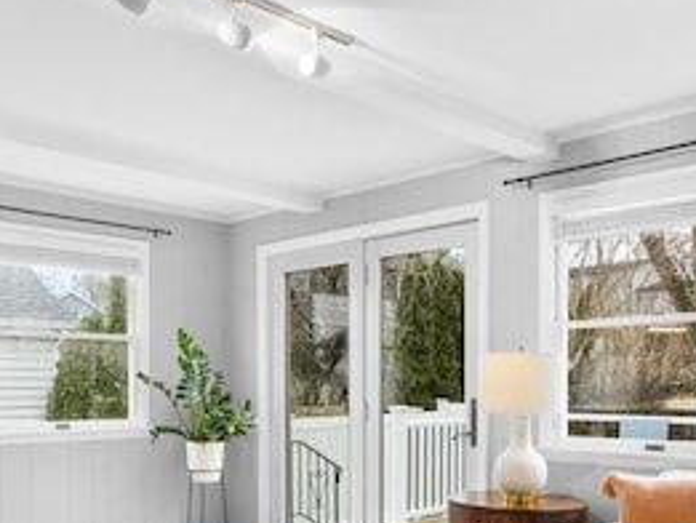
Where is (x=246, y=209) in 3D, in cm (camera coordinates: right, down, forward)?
(-69, -33, 574)

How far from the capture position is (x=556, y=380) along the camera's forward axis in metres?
3.85

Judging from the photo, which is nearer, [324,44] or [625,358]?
[324,44]

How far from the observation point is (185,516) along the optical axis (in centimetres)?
557

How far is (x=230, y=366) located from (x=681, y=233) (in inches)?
132

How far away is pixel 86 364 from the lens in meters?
5.27

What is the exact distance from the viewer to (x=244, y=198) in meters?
5.14

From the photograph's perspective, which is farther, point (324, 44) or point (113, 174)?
point (113, 174)

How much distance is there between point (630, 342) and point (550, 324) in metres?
0.41

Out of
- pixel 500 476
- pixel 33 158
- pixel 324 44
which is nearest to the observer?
pixel 324 44

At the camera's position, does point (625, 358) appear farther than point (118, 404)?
No

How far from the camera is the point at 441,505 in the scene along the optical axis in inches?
183

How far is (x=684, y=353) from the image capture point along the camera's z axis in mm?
3662

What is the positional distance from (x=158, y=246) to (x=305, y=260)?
1.03 meters

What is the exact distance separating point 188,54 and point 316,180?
1.88 m

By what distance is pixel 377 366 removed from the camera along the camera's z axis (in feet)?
16.1

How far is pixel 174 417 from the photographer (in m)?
5.62

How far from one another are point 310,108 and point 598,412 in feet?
6.60

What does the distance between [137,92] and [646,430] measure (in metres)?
2.76

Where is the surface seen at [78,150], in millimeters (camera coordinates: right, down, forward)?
(-1357, -539, 4286)

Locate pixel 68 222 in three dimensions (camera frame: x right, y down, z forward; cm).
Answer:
(-174, -22, 522)

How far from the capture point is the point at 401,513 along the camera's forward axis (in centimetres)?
474

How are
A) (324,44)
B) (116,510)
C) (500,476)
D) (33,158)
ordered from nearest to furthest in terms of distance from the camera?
(324,44)
(500,476)
(33,158)
(116,510)
